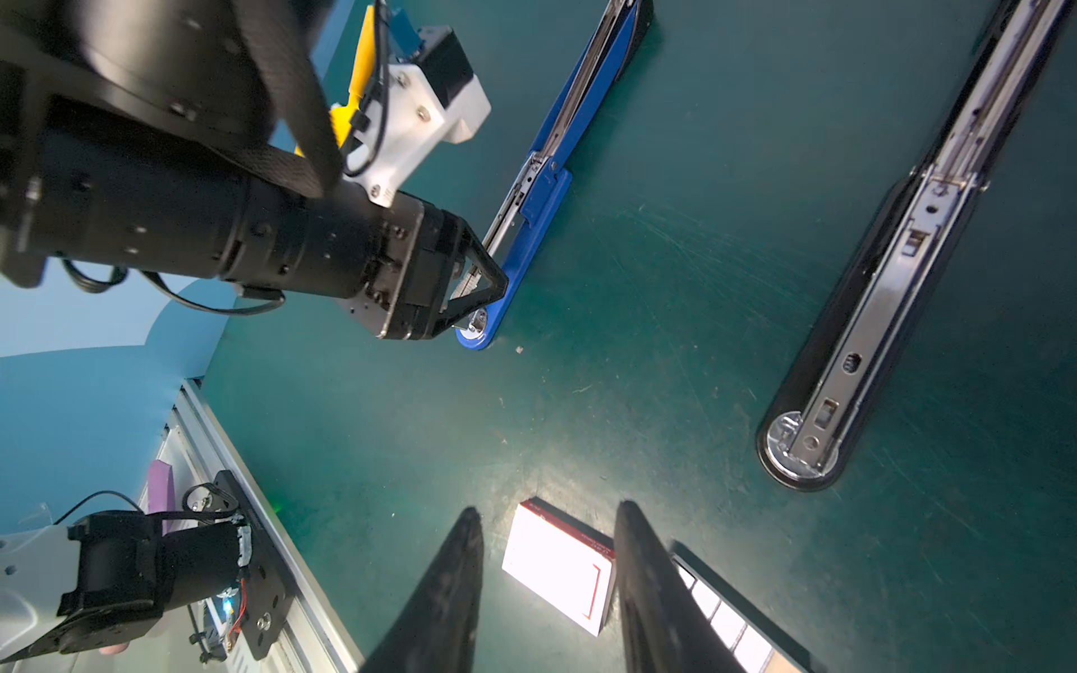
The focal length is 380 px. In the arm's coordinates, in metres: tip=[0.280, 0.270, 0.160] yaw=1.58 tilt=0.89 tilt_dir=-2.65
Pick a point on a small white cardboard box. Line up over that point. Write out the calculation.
Small white cardboard box: pixel (559, 570)
Going straight down, the gripper lands at: (665, 470)
Error right in the picture ≈ -0.064 m
Error up in the picture ≈ -0.053 m
Picture right, in the arm's axes = (cos(yaw), sin(yaw)) = (cos(1.58), sin(1.58)) = (-0.009, 1.000)
Picture up, in the arm's axes = (-sin(yaw), cos(yaw)) = (-1.000, -0.009)
Move = error right × picture right + error up × picture up = -0.064 × (-0.009, 1.000) + (-0.053) × (-1.000, -0.009) = (0.054, -0.064) m
Goal = tip + move = (0.280, 0.270) + (0.054, -0.064) = (0.334, 0.206) m
Distance to move = √(0.054² + (-0.064)²) = 0.084 m
Lined up before the move (within 0.02 m)? 0.084 ≥ 0.02, so no
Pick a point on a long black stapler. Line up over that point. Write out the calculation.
Long black stapler: pixel (873, 293)
Going straight down, the gripper lands at: (665, 470)
Error right in the picture ≈ 0.103 m
Error up in the picture ≈ 0.075 m
Picture right, in the arm's axes = (cos(yaw), sin(yaw)) = (cos(1.58), sin(1.58)) = (-0.009, 1.000)
Picture up, in the arm's axes = (-sin(yaw), cos(yaw)) = (-1.000, -0.009)
Move = error right × picture right + error up × picture up = 0.103 × (-0.009, 1.000) + 0.075 × (-1.000, -0.009) = (-0.076, 0.102) m
Goal = tip + move = (0.280, 0.270) + (-0.076, 0.102) = (0.204, 0.372) m
Distance to move = √((-0.076)² + 0.102²) = 0.127 m
Lined up before the move (within 0.02 m)? 0.127 ≥ 0.02, so no
